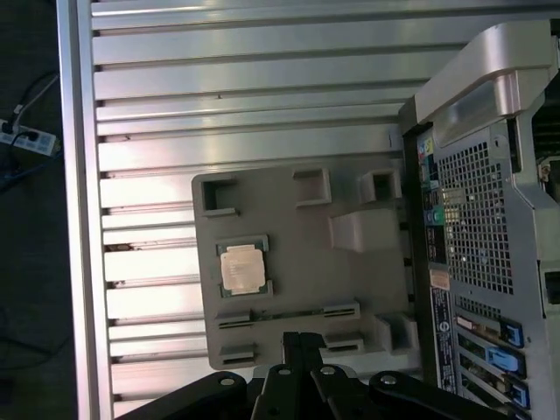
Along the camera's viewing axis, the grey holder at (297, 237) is 14.5 in out.
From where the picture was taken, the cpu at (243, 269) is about 13.9 in away.
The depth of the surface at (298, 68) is 15.2 in.
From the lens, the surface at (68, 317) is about 46.0 in away.
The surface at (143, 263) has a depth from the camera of 14.6 in.
